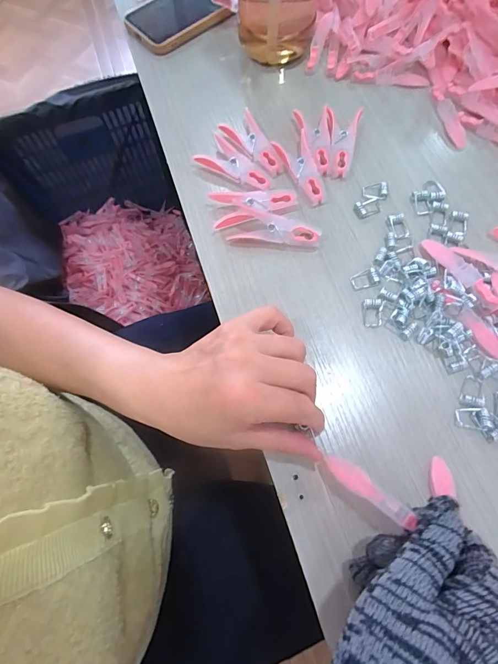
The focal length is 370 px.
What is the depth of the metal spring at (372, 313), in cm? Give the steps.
Opposite edges: (372, 298), (372, 328)
Actual span ≈ 2.4 cm
Span in the image = 328 - 298 = 30 px
Distance = focal length * actual span / span in the image = 370 * 2.4 / 30 = 29.6 cm
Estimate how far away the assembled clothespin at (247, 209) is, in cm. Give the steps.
Opposite edges: (218, 205), (295, 193)
Actual span ≈ 7.0 cm
Span in the image = sqrt((295 - 218)^2 + (205 - 193)^2) = 78 px
Distance = focal length * actual span / span in the image = 370 * 7.0 / 78 = 33.2 cm
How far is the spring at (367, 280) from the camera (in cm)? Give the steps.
Opposite edges: (351, 286), (379, 273)
Actual span ≈ 2.6 cm
Span in the image = sqrt((379 - 351)^2 + (286 - 273)^2) = 31 px
Distance = focal length * actual span / span in the image = 370 * 2.6 / 31 = 31.0 cm
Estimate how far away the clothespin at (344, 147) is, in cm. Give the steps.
Opposite edges: (333, 112), (329, 176)
Actual span ≈ 6.1 cm
Span in the image = sqrt((333 - 329)^2 + (176 - 112)^2) = 64 px
Distance = focal length * actual span / span in the image = 370 * 6.1 / 64 = 35.3 cm
